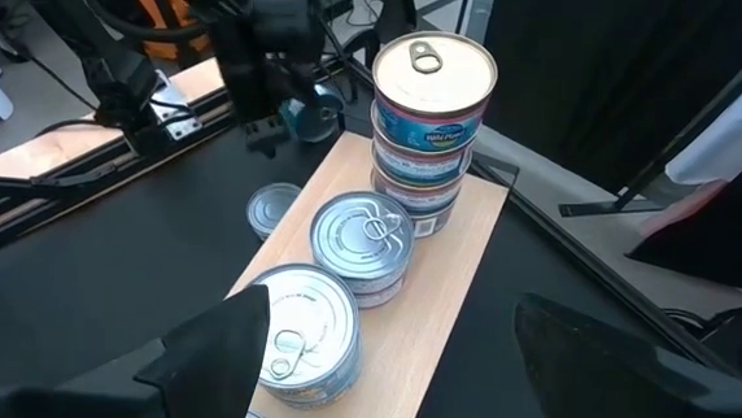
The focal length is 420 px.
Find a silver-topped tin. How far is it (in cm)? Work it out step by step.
Location: (361, 225)
Edges: (324, 205), (403, 270)
Apparent size = √((403 - 324)² + (270 - 205)²) = 102 px
Actual size ≈ 8.8 cm
Distance = focal length · actual size / apparent size = 420 · 8.8 / 102 = 36.2 cm
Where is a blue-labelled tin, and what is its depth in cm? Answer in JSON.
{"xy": [309, 117], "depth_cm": 59.0}
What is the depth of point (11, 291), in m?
0.563
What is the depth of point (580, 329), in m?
0.082
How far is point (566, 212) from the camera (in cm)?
157.6
